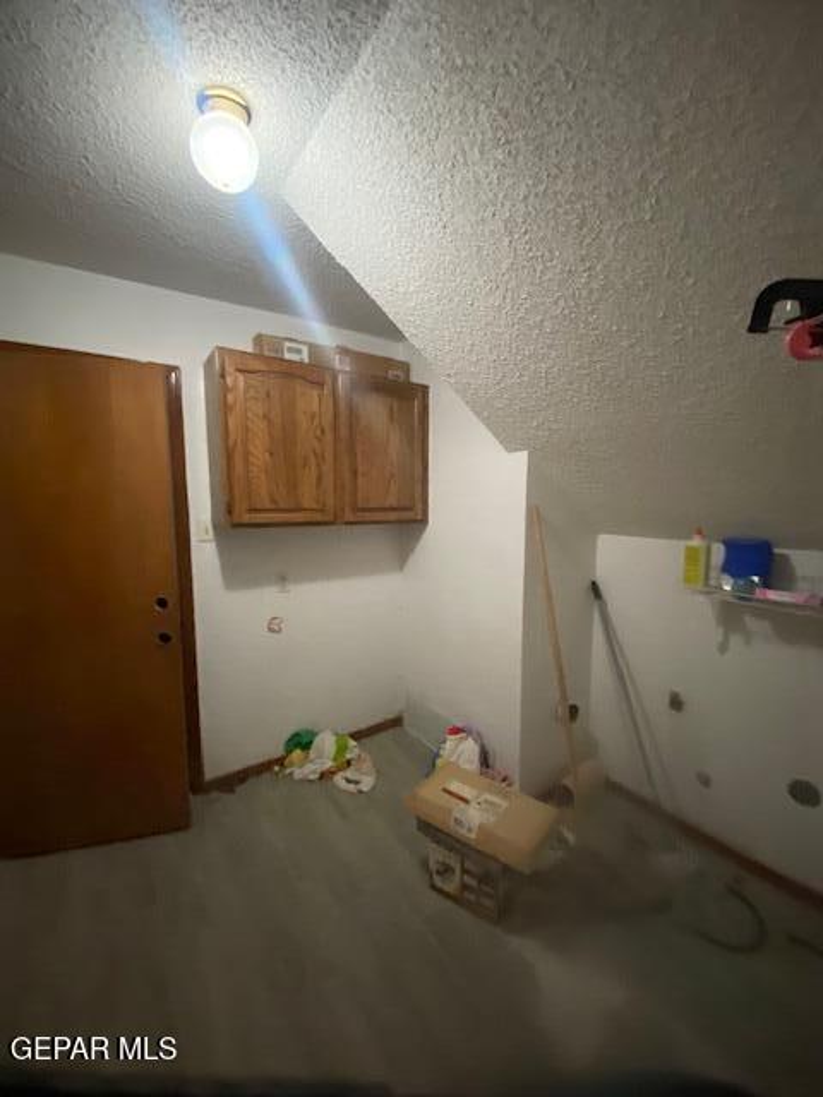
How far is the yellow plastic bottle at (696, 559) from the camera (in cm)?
152.3
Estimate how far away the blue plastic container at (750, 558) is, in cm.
138.7
